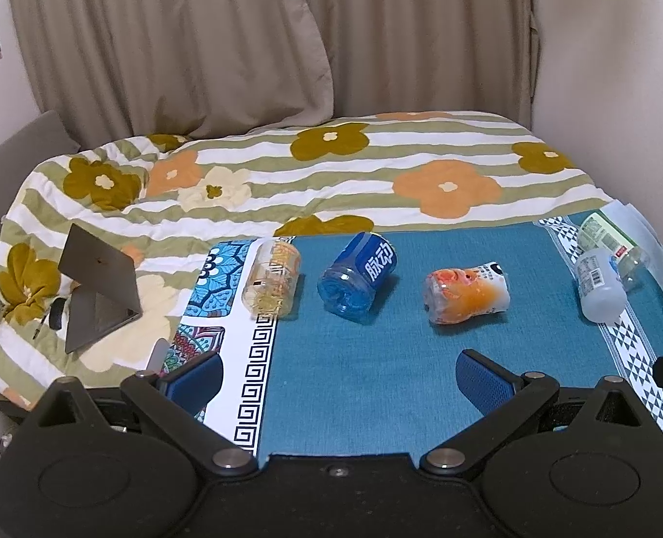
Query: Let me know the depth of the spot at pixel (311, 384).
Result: 14.1 in from the camera.
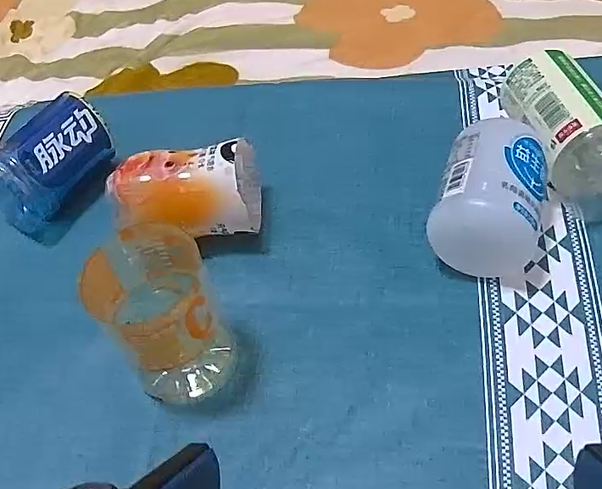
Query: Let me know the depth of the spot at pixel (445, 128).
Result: 17.1 in from the camera.
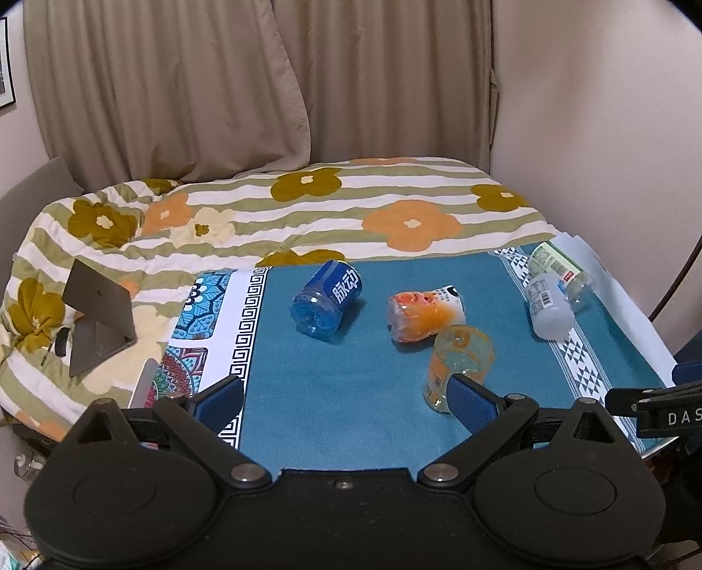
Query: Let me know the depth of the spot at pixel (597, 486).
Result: 1.7 in from the camera.
